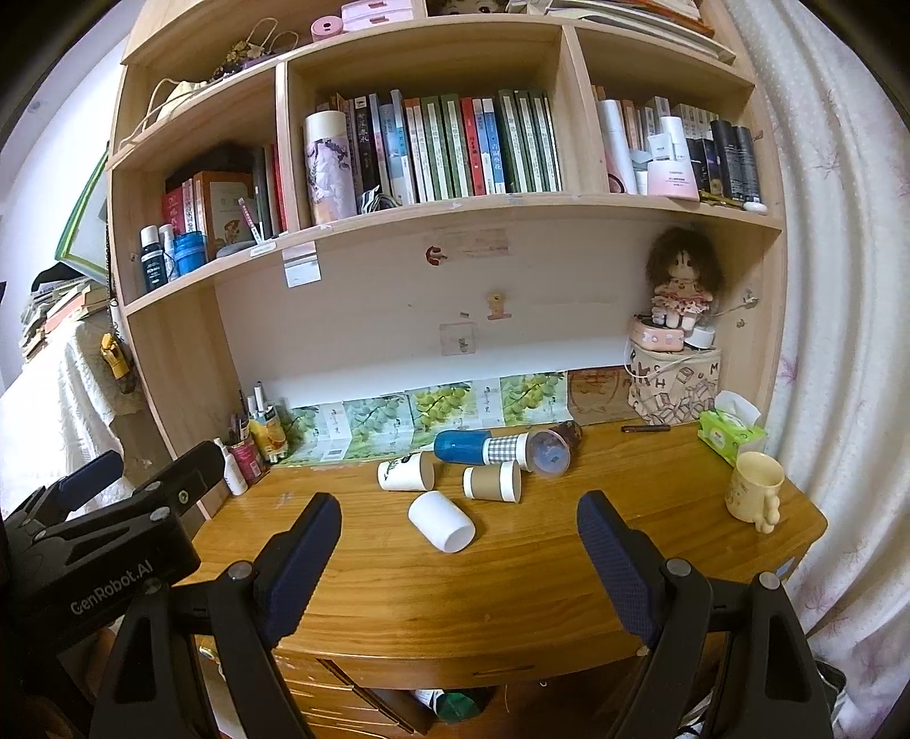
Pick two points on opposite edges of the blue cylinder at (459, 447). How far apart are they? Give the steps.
Physical span ≈ 9.5 cm
Edge pixels: (434, 447), (483, 447)
Apparent span = 483 - 434 = 49 px
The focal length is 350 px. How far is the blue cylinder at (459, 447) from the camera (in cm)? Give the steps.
Depth = focal length · physical span / apparent span = 350 · 9.5 / 49 = 67.9 cm
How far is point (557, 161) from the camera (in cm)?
45.6
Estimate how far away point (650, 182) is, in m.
0.372
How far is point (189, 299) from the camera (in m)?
0.563
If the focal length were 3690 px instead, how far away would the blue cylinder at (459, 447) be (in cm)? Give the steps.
Depth = focal length · physical span / apparent span = 3690 · 9.5 / 49 = 715.4 cm
